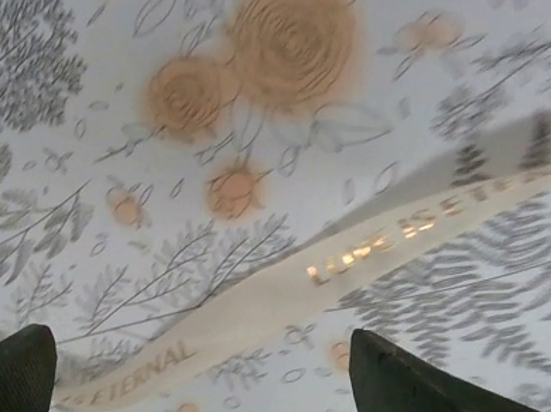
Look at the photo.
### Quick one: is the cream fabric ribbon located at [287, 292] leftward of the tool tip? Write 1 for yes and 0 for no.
0

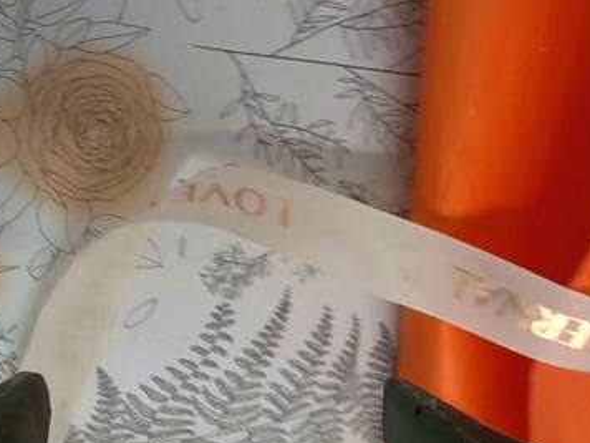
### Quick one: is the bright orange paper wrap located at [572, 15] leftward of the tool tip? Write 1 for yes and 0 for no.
0

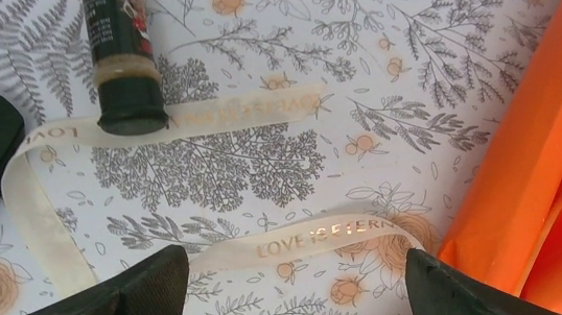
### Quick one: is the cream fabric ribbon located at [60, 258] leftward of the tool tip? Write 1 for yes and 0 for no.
1

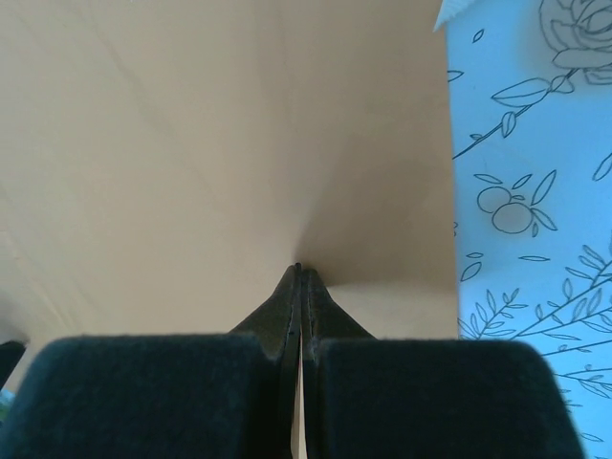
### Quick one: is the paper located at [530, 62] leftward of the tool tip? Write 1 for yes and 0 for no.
0

